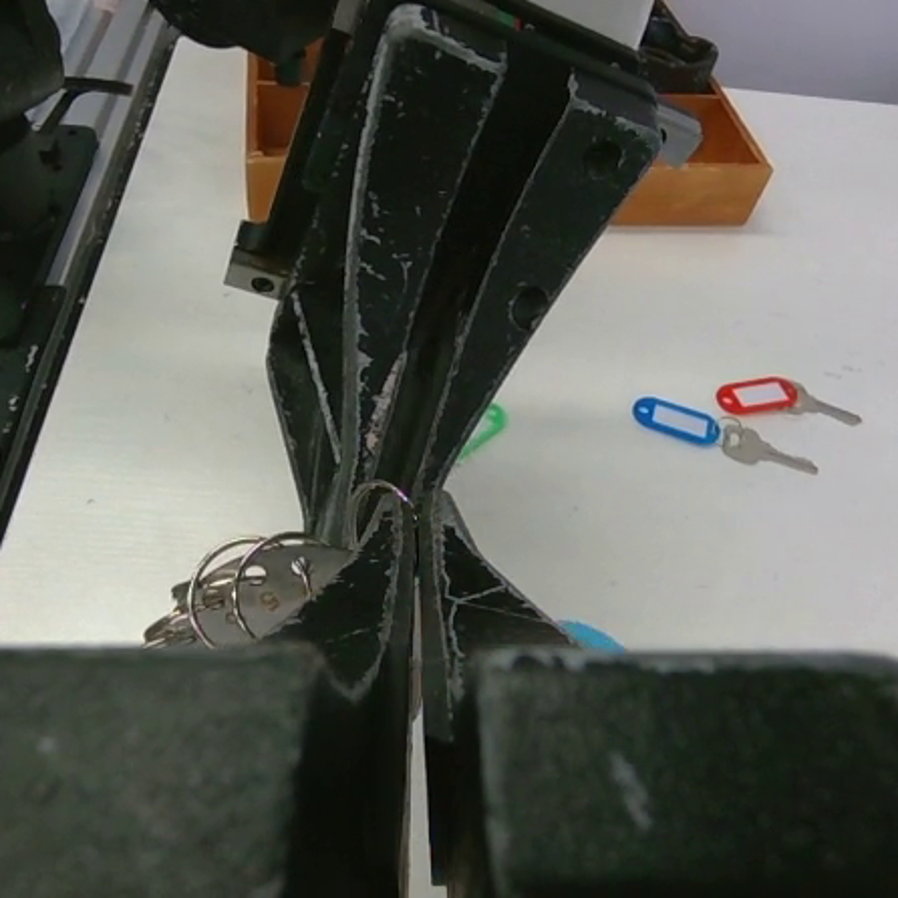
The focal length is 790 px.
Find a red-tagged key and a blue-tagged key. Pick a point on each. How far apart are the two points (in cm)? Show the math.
Red-tagged key: at (756, 395), depth ~ 45.2 cm
Blue-tagged key: at (693, 425), depth ~ 43.2 cm
Difference across the image ~ 4.6 cm
Depth difference = 45.2 - 43.2 = 2.0 cm
Distance = sqrt(difference across the image**2 + depth difference**2) = sqrt(4.6**2 + 2.0**2) = 5.0 cm
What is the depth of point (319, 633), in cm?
8.2
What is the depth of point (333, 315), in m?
0.187
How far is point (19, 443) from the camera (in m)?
0.378
